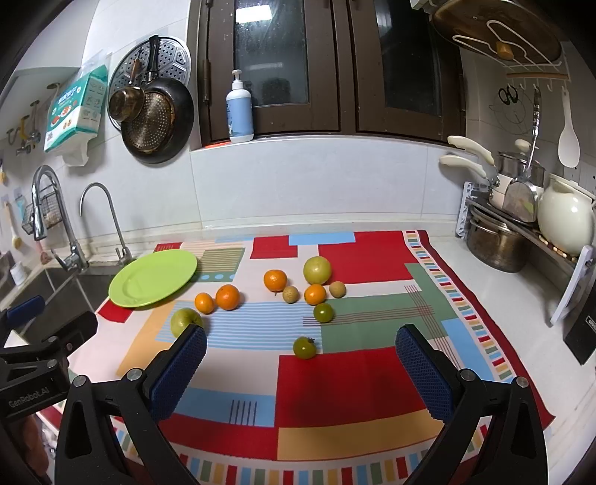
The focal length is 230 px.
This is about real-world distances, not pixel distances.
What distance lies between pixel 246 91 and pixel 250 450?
63.1 centimetres

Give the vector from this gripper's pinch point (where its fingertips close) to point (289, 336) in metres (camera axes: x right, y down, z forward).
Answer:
(-0.017, 0.072, 0.171)

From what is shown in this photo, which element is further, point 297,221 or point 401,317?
point 297,221

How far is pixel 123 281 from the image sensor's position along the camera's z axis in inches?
15.72

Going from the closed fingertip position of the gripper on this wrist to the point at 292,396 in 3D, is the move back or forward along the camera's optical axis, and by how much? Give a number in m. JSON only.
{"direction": "forward", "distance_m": 0.090}

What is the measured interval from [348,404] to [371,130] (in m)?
0.583

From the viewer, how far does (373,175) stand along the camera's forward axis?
50.5 centimetres

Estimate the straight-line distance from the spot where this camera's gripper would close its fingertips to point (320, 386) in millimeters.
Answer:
151

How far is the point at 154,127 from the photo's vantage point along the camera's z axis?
389mm

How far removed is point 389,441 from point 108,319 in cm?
47.7

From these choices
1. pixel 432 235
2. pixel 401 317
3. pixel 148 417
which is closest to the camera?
pixel 148 417

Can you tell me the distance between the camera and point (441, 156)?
0.457 m

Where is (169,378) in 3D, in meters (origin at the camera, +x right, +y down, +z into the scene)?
(-0.050, 0.046, 0.068)

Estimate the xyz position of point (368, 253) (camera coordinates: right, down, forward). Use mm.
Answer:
(145, -6, 484)

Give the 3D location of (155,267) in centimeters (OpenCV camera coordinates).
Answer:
(-34.5, 2.6, 46.4)

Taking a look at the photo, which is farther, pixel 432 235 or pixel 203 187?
pixel 432 235

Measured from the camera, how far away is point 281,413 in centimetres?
20.1

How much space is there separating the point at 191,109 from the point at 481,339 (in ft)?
2.346

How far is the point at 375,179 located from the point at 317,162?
0.473 feet

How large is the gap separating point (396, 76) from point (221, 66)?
46.1cm

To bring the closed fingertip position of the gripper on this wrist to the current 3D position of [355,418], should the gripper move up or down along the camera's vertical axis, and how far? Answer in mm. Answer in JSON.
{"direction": "down", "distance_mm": 131}

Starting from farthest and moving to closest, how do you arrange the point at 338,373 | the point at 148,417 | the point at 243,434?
the point at 338,373, the point at 243,434, the point at 148,417

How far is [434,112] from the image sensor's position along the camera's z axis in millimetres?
470

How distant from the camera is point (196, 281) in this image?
0.425 meters

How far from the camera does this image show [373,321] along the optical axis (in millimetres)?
317

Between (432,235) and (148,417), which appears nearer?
(148,417)

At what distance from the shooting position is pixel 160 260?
48.2cm
